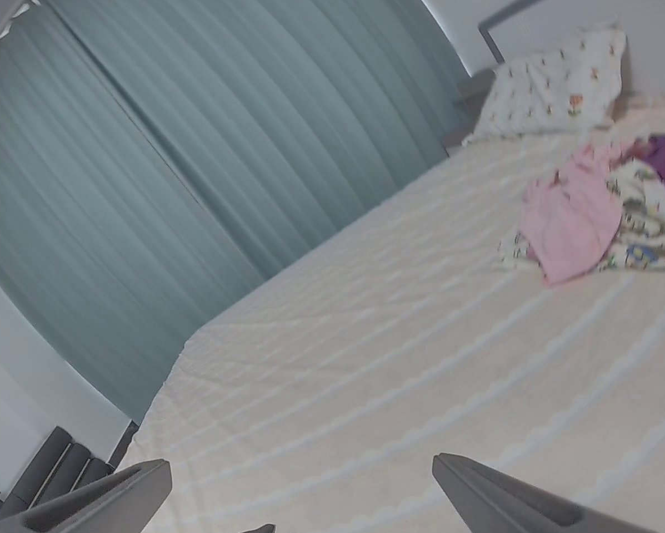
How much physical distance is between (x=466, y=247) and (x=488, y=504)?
584 millimetres

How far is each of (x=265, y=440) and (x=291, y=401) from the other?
0.277ft

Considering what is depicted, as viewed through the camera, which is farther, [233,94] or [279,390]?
[233,94]

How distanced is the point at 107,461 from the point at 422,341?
7.825 ft

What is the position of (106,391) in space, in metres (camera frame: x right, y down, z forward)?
(-1.781, 0.929, 1.703)

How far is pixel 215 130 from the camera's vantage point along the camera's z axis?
1.388m

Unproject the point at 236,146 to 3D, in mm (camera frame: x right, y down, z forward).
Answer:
(-482, -641, 1429)

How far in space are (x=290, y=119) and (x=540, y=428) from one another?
1566 mm

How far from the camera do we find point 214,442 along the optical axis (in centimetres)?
47.5

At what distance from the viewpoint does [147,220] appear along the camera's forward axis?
1.464 metres

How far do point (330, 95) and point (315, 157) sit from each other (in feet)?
1.097

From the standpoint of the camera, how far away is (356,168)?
1552 millimetres

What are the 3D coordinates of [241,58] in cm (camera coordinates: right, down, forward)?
(-42.5, -108.2, 130.0)

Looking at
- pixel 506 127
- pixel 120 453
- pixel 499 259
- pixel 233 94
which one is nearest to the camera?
pixel 499 259

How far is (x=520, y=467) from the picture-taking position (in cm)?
20.4

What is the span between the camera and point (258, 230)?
1.564m

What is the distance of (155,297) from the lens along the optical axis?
1600mm

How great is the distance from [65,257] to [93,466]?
4.834 feet

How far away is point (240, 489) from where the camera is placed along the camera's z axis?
34.2cm

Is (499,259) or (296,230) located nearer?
(499,259)

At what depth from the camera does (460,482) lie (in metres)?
0.068

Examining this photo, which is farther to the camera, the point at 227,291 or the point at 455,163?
the point at 227,291

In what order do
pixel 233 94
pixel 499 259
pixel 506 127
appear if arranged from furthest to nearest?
pixel 233 94 → pixel 506 127 → pixel 499 259
